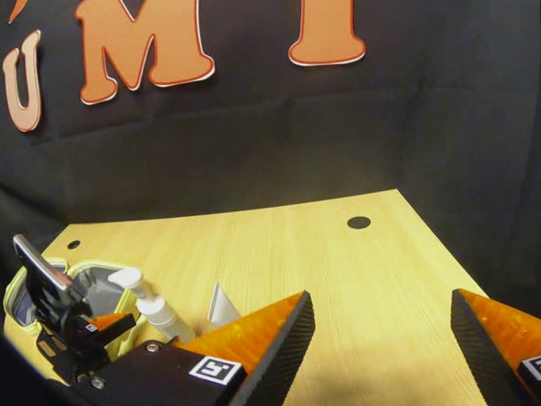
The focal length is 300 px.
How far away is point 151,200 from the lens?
773 mm

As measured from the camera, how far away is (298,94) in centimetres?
61.0

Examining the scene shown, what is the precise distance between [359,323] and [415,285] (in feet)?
0.41

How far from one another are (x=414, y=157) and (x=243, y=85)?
497mm

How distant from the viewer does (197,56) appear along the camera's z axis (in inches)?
21.41

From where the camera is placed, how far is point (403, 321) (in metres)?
0.37

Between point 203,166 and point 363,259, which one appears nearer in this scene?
point 363,259

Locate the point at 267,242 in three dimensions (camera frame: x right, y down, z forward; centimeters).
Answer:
(-0.9, 9.8, 65.6)

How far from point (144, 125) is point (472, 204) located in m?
0.88

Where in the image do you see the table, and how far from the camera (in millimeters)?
(335,269), 526 millimeters

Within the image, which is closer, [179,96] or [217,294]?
[217,294]

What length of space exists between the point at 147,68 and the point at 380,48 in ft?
1.74

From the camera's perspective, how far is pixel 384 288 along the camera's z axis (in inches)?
17.60

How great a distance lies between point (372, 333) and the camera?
36.9 centimetres

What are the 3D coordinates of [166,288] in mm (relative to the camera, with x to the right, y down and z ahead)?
(-224, 195, 556)

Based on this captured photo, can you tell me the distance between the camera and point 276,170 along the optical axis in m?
0.73

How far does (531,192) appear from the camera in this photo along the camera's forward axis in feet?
1.73

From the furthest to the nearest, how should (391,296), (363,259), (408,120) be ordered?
(408,120) → (363,259) → (391,296)
